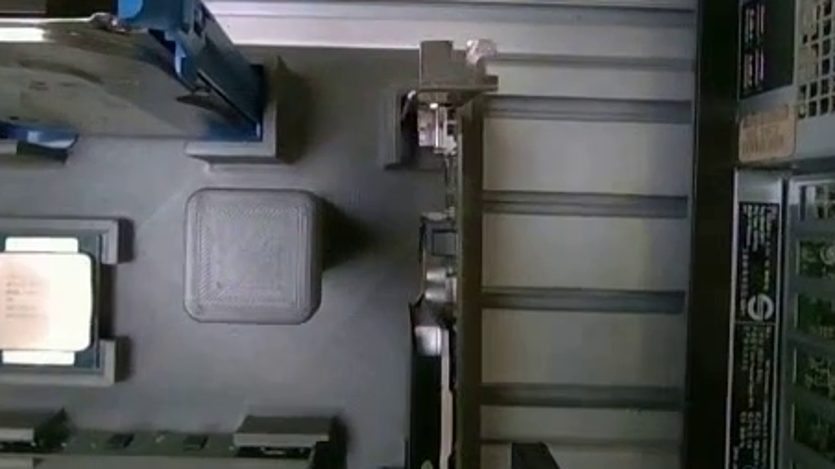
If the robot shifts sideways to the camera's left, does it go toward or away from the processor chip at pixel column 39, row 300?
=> toward
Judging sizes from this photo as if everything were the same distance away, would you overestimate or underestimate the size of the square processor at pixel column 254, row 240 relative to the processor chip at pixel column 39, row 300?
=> overestimate
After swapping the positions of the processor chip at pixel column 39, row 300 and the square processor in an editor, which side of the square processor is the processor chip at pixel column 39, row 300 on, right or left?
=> right
